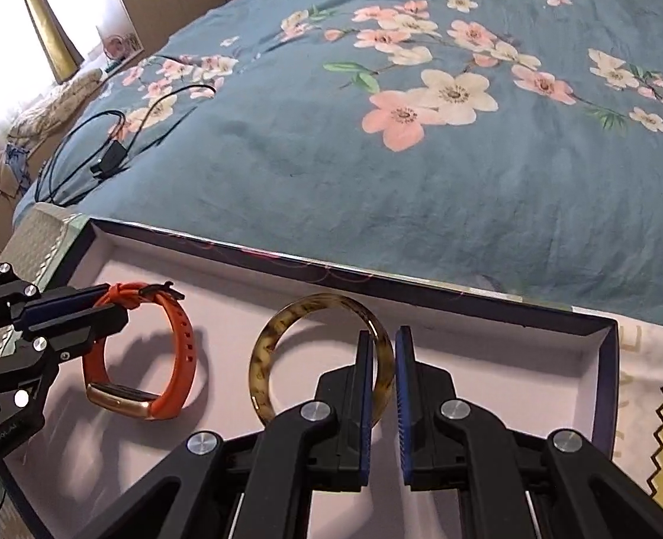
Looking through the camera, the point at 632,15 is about 46 centimeters away.
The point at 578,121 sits 29 centimeters from the camera.
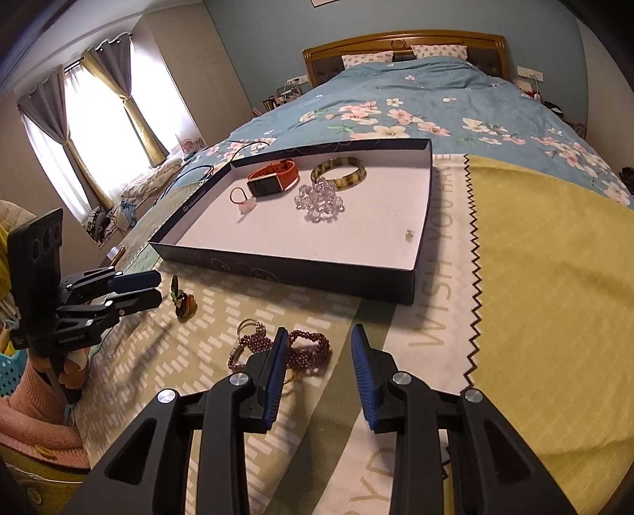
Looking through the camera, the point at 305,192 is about 24 centimeters away.
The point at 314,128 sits 55 centimeters from the camera.
